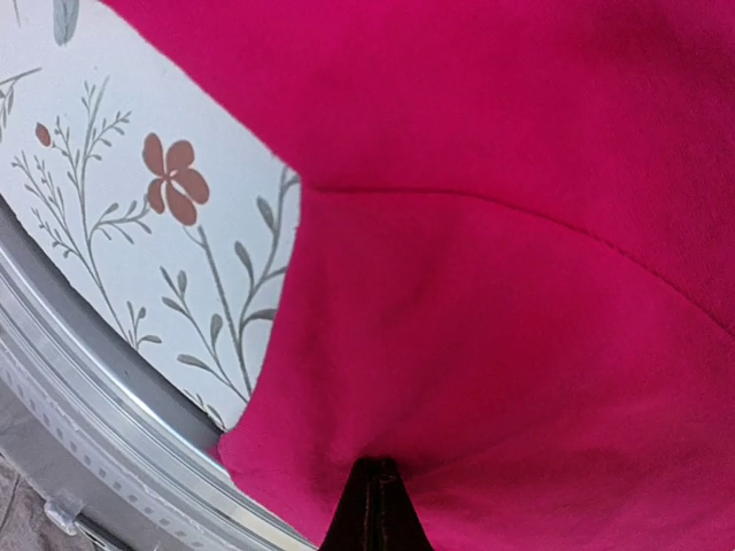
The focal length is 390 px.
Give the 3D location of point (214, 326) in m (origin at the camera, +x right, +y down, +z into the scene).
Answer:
(-0.035, 0.012, 0.083)

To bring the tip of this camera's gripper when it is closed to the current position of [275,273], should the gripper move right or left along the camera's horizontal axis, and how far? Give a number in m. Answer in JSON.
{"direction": "left", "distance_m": 0.019}

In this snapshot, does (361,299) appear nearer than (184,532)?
Yes

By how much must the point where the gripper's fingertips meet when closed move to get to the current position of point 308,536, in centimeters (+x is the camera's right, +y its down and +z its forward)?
(-2.2, 3.7, 1.8)

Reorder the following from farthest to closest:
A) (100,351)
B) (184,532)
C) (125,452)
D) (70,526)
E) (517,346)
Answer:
(70,526) → (184,532) → (125,452) → (100,351) → (517,346)

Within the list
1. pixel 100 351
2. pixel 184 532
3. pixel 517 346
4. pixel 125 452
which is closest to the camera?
pixel 517 346

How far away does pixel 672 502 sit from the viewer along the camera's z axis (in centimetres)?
7.1

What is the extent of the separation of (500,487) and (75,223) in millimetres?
125

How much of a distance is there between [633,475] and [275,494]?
0.328ft

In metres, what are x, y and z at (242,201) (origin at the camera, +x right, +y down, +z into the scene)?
(-0.023, -0.013, 0.067)

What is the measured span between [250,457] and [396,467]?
44 mm

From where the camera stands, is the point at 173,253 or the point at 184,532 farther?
the point at 184,532

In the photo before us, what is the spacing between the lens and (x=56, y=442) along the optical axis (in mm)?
170

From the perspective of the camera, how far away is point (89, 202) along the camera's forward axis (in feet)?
0.253

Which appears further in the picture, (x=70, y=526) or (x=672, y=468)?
(x=70, y=526)

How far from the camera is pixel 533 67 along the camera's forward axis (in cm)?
4.5

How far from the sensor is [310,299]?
0.072 meters

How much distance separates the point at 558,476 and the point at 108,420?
0.157 meters

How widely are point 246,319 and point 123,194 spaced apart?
0.130ft

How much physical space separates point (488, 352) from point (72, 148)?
0.333 feet

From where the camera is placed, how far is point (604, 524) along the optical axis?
0.261 ft

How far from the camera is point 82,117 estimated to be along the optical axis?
0.067m

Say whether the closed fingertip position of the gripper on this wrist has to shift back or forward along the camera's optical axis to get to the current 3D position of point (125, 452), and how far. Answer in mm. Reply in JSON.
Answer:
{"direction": "forward", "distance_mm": 41}

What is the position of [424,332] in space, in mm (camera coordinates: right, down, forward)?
(10, 10, 68)

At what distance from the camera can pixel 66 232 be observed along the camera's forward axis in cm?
8.4

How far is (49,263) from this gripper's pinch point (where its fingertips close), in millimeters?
120

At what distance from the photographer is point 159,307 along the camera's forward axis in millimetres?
85
